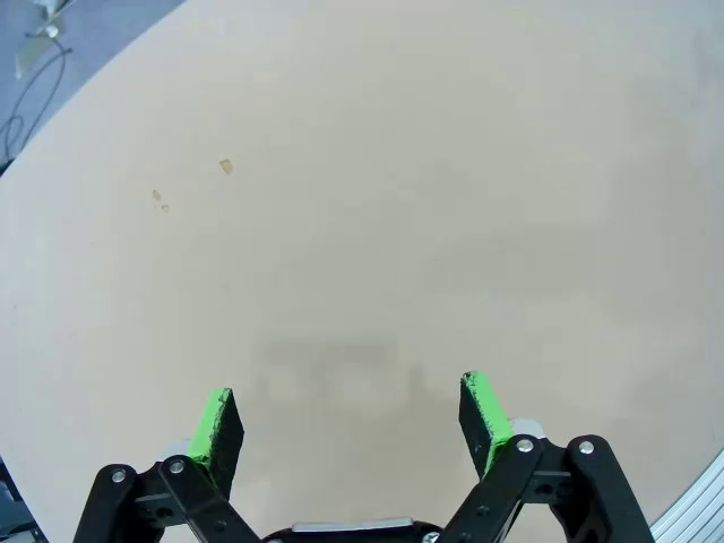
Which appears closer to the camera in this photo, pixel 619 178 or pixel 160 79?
pixel 619 178

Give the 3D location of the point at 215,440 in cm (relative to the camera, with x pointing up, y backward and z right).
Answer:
(-4.8, -12.0, -5.0)

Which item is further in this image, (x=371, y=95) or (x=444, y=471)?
(x=371, y=95)

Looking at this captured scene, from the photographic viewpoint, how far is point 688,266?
234 mm

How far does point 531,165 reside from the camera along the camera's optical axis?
0.816ft

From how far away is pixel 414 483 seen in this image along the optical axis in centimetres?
23.5

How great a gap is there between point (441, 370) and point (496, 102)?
0.184m

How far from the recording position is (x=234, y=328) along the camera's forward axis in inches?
10.01

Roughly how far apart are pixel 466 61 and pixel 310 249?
0.574 ft

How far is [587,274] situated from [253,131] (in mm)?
246

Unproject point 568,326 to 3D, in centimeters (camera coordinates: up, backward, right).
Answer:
(-2.2, -23.8, 12.6)

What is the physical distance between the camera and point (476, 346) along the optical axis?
0.241 m

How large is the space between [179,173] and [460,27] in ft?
0.777

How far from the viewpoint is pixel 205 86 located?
0.271 meters

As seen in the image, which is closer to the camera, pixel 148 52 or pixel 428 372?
pixel 428 372

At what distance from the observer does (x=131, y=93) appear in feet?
0.910

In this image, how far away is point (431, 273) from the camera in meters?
0.248

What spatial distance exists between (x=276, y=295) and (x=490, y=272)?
0.135 meters

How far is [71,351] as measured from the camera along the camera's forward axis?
0.865ft

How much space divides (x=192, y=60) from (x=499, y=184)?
0.258 meters

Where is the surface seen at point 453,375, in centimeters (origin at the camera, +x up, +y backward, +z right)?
(-5.1, -24.1, 5.0)
